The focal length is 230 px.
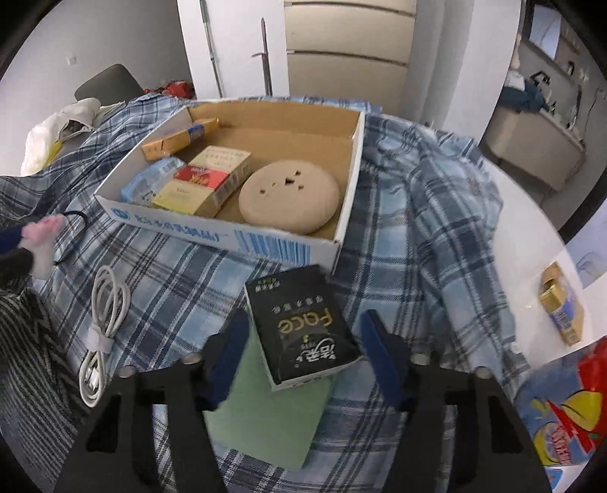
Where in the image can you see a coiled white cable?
(104, 315)

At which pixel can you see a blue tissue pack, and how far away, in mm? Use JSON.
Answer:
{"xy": [152, 182], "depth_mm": 185}

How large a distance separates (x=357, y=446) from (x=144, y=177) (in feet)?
0.910

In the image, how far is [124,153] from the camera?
0.882 ft

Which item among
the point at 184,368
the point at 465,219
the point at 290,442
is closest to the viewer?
the point at 184,368

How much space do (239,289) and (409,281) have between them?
0.119m

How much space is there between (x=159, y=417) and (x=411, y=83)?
1.707 meters

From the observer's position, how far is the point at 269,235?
0.133 meters

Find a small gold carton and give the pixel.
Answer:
(562, 307)

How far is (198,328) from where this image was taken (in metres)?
0.139

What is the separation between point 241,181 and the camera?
0.204m

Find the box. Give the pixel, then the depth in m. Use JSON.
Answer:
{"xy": [228, 235], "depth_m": 0.146}

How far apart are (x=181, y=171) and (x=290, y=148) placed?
11.7 centimetres

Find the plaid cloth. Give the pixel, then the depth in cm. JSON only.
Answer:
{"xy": [417, 228], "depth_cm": 16.6}

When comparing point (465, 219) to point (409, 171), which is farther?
point (409, 171)

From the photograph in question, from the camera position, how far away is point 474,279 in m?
0.118

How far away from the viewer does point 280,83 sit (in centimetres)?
126.4

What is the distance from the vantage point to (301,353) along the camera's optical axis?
107mm

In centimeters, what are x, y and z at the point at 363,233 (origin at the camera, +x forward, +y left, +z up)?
(17.8, -4.8, 1.6)

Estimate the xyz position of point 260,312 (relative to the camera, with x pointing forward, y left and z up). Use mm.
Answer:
(120, 22, -31)

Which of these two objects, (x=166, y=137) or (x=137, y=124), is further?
(x=137, y=124)

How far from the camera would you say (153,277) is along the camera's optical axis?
159 mm
